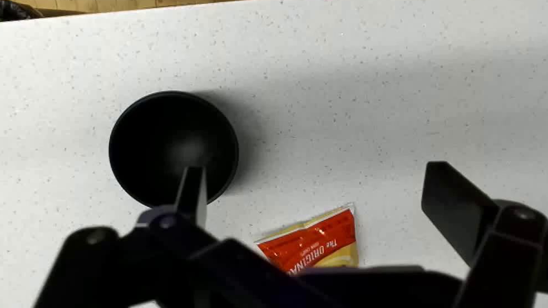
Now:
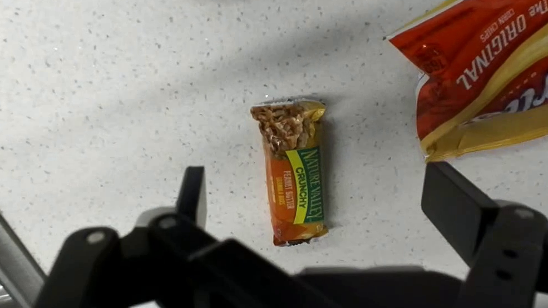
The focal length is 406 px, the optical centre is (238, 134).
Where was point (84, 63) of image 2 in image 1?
[82, 213]
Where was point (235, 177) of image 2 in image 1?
hidden
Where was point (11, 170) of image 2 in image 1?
[10, 266]
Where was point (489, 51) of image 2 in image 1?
[306, 260]
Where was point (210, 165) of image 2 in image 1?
hidden
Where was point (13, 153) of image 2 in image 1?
[15, 256]
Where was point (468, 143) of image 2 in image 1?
hidden
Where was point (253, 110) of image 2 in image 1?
hidden
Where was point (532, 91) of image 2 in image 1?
hidden
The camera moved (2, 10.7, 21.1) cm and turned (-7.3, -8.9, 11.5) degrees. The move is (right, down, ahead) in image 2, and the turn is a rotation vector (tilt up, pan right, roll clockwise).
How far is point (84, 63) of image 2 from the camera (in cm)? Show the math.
Same point in image 1: (82, 213)
Lens distortion: small
With the camera's turn undone = (82, 213) rotated by (7.3, 8.9, -11.5) degrees = (165, 180)
Parallax in y = 180 - 63 = 117 px
Pixels from centre = 180 - 134 = 46 px
Depth = (focal length * move down - pixels from centre * move ahead) / parallax = (406 * 10.7 - 46 * 21.1) / 117 = (4344.2 - 970.6) / 117 = 3373.6 / 117 = 28.8 cm
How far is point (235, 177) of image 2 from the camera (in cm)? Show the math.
Same point in image 1: hidden, so can't triangulate
Estimated depth ~ 32.6 cm
